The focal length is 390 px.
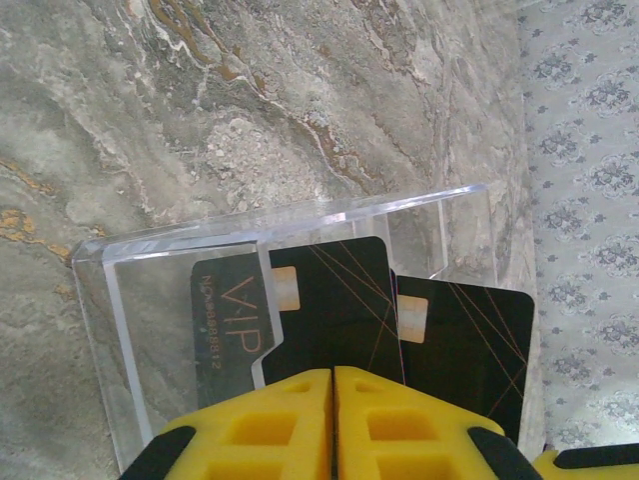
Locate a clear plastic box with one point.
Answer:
[301, 214]

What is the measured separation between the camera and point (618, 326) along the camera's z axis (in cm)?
55.6

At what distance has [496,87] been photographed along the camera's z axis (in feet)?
1.39

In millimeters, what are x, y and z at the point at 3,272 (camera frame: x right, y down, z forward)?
(-67, 7, 81)

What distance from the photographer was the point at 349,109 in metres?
0.19

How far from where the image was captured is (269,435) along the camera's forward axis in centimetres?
7.0

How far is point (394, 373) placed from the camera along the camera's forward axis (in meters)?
0.09

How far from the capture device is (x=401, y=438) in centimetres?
7.0

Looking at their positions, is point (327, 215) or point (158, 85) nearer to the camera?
point (158, 85)

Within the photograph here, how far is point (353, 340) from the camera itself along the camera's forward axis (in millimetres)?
93

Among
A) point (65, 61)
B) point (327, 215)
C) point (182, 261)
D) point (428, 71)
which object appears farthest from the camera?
point (428, 71)

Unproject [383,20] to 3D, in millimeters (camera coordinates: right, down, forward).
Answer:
(34, -125, 221)

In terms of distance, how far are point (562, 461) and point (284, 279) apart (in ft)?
0.30

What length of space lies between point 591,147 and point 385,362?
24.22 inches

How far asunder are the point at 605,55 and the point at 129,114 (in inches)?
25.90

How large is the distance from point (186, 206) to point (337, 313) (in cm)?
5.7

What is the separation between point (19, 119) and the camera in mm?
85

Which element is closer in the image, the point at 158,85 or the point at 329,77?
the point at 158,85
